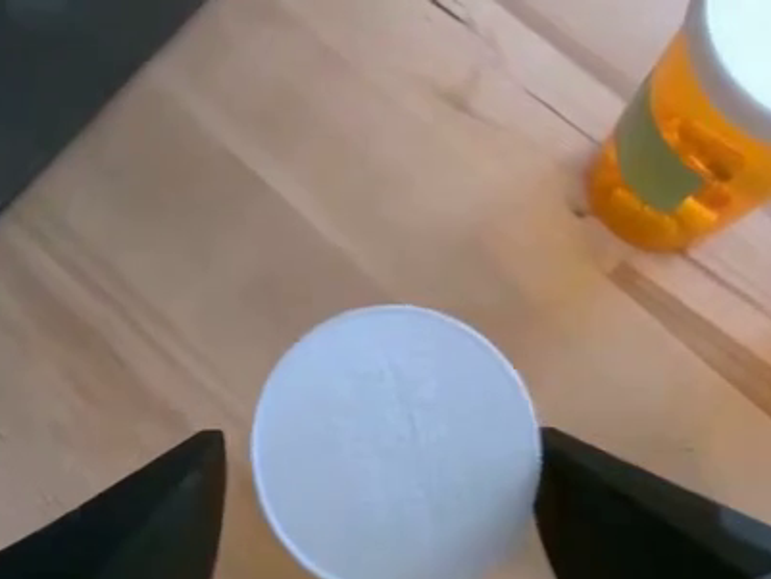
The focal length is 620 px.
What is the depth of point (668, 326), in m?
0.160
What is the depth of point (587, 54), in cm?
17.6
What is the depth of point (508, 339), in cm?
16.1
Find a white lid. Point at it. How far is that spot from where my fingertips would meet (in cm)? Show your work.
Where the fingertips would meet: at (388, 451), depth ~ 10.9 cm
White lid: at (397, 431), depth ~ 9.5 cm
Forward = object depth - fingertip depth = 9.5 - 10.9 = -1.4 cm
Right of the fingertips ~ 0.0 cm
Down from the fingertips ~ -0.5 cm
Total distance = sqrt(forward**2 + right**2 + down**2) = sqrt((-1.4)**2 + 0.0**2 + (-0.5)**2) = 1.5 cm
